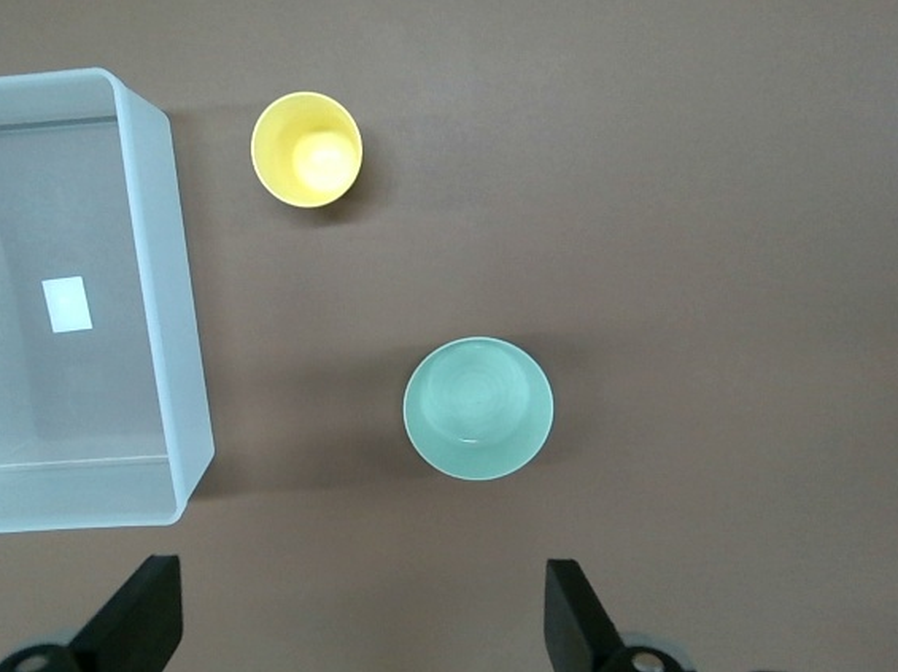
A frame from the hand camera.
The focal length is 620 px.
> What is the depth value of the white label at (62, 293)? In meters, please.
Somewhere near 0.532 meters.
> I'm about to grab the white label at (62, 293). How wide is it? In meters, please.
About 0.034 meters across.
